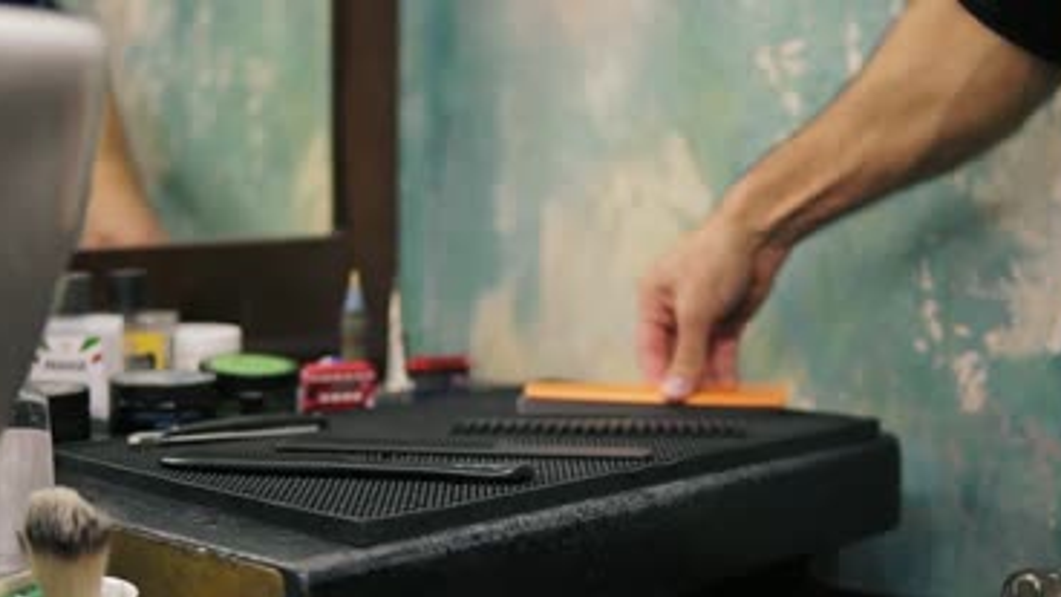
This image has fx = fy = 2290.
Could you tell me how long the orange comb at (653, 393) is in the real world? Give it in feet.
0.6 feet
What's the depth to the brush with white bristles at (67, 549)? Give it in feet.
3.9 feet
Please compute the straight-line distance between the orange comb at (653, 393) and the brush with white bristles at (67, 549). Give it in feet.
1.9 feet
